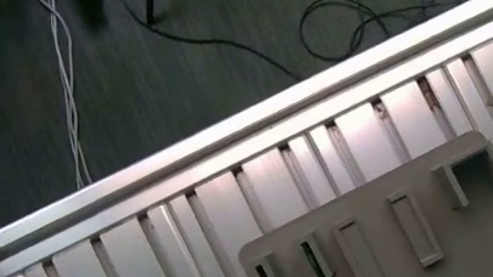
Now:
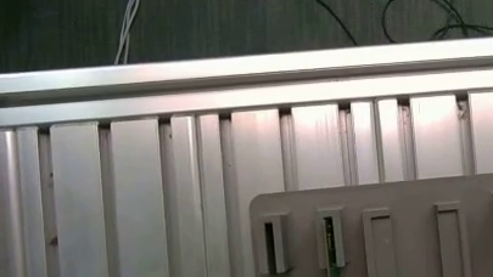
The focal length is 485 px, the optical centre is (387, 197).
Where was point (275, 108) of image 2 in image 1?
[228, 171]
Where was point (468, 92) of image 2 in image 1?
[379, 96]
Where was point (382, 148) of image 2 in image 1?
[328, 168]
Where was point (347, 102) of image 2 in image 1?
[284, 142]
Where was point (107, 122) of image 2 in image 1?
[96, 236]
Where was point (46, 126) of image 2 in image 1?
[48, 259]
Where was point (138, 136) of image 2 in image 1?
[126, 237]
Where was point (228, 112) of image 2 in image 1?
[191, 189]
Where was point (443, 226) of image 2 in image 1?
[400, 212]
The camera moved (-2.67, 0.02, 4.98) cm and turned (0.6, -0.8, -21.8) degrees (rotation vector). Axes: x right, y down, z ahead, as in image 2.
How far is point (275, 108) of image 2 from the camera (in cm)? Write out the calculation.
In image 1: (228, 171)
Lens distortion: small
Corrected for the turn = (228, 171) rotated by (-0.6, 0.8, 21.8) degrees = (255, 120)
Disparity in x = 255 − 275 = -20 px
Pixels from centre = 255 − 387 = -132 px
Depth = (focal length × move right − pixels from centre × move ahead) / disparity = (485 × (-2.67) − (-132) × 4.98) / (-20) = (-1294.95 − (-657.36)) / (-20) = -637.59 / (-20) = 31.9 cm
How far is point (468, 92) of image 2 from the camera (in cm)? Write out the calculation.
In image 1: (379, 96)
Lens distortion: small
Corrected for the turn = (379, 96) rotated by (-0.6, 0.8, 21.8) degrees = (423, 107)
Disparity in x = 423 − 468 = -45 px
Pixels from centre = 423 − 387 = 36 px
Depth = (focal length × move right − pixels from centre × move ahead) / disparity = (485 × (-2.67) − 36 × 4.98) / (-45) = (-1294.95 − 179.28) / (-45) = -1474.23 / (-45) = 32.8 cm
